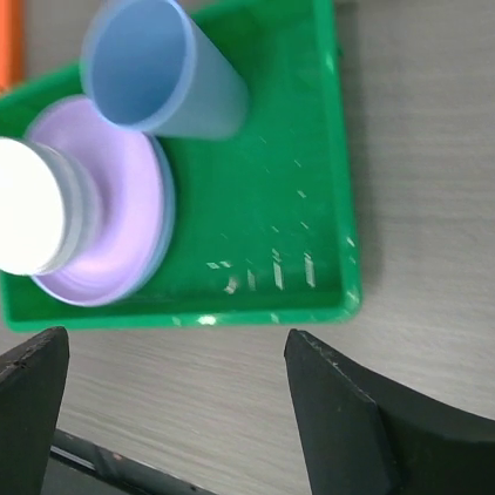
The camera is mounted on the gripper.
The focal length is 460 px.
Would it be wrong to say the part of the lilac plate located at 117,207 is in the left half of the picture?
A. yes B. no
B. no
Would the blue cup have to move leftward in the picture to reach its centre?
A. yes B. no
B. no
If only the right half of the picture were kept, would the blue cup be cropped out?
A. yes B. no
A. yes
